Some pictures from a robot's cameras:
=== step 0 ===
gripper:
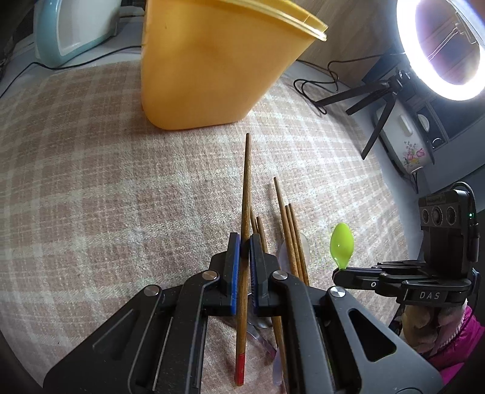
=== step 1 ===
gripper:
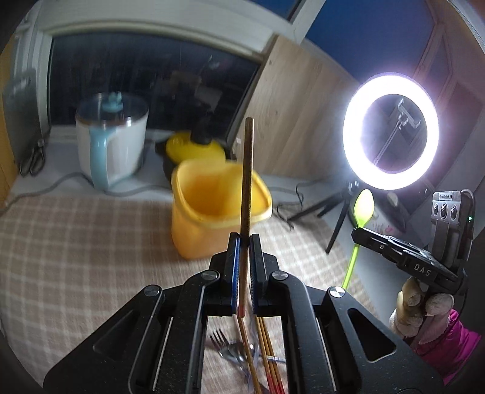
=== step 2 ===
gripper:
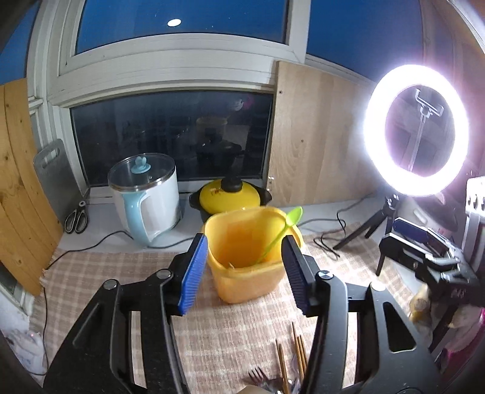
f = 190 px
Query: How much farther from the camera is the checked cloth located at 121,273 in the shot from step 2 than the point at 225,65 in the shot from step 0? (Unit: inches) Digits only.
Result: 7.9
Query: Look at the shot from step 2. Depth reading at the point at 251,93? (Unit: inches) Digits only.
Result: 18.8
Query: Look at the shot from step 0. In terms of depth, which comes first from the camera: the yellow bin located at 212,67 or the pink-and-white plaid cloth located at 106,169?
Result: yellow bin
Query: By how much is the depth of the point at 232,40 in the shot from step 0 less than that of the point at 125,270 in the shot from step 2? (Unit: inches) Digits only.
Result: 9.1
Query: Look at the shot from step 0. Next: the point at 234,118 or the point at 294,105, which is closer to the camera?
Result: point at 234,118
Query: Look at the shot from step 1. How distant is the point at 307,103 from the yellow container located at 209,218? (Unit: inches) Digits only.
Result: 18.4
